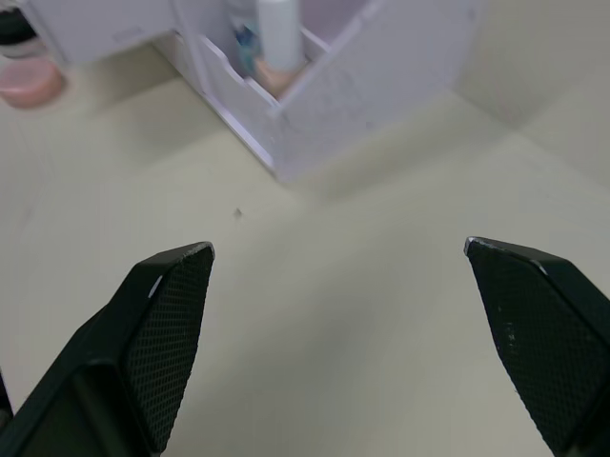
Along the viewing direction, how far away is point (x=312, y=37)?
235 millimetres

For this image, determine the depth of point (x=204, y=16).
270 millimetres

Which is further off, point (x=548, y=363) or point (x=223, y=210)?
point (x=223, y=210)

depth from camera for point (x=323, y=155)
282 millimetres

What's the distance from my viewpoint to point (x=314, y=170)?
277 millimetres

